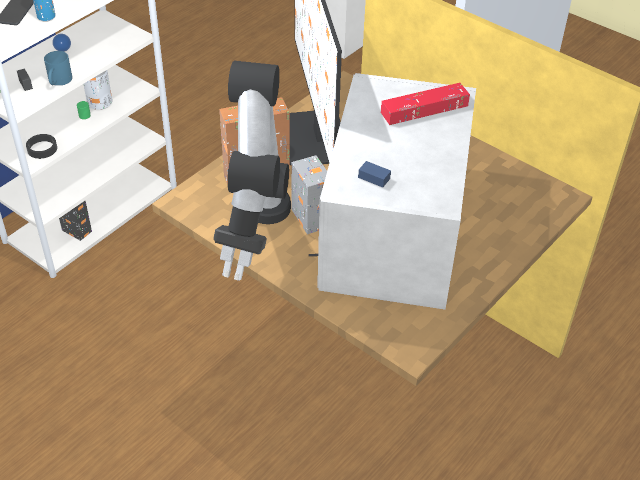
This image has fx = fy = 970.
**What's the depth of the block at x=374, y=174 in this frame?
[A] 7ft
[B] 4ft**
[A] 7ft

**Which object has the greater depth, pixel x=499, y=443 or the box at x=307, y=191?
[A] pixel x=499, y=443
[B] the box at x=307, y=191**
[A] pixel x=499, y=443

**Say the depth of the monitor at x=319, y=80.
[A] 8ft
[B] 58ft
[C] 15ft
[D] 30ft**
[A] 8ft

